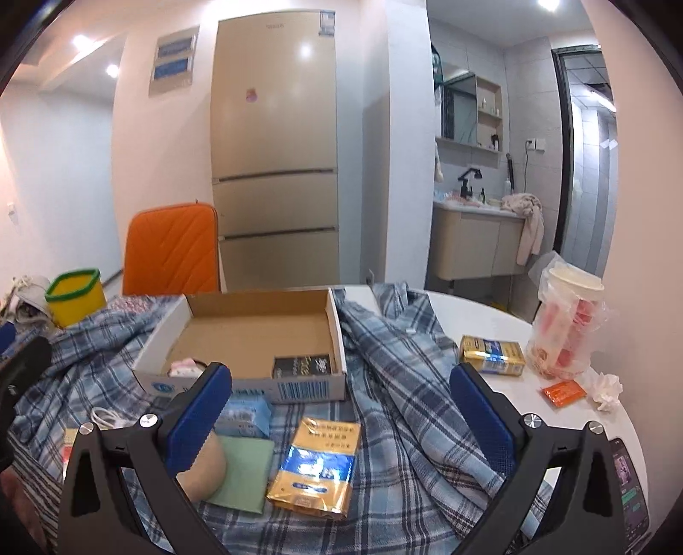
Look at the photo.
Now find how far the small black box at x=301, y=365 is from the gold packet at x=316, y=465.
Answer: About 124 mm
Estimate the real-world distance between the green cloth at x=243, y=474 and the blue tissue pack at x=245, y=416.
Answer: About 54 mm
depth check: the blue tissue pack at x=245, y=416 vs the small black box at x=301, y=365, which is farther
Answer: The small black box
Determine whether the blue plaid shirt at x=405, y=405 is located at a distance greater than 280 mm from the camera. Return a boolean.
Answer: False
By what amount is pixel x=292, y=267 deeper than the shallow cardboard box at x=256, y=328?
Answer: About 756 mm
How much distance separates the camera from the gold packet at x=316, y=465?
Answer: About 162 mm
